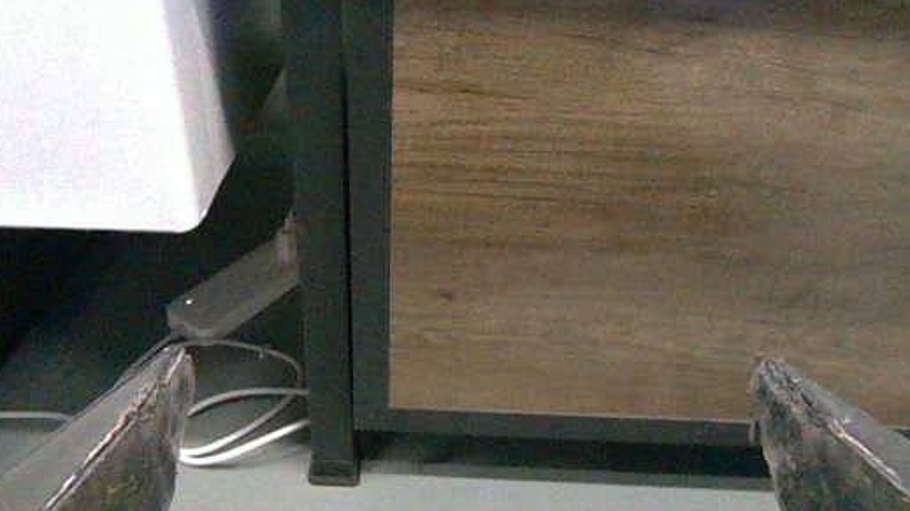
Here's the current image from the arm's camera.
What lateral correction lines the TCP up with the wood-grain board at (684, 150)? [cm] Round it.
Estimate: 17 cm to the right.
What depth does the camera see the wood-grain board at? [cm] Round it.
The depth is 45 cm.
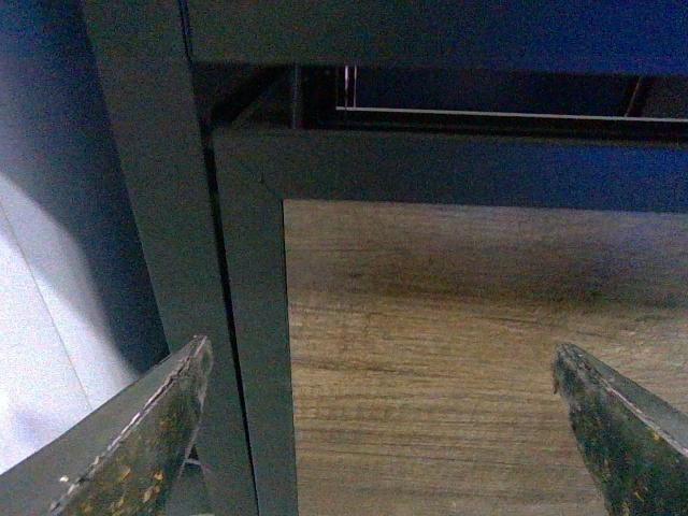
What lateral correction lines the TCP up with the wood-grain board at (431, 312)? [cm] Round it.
Estimate: 4 cm to the right.
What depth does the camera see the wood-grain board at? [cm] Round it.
The depth is 23 cm.
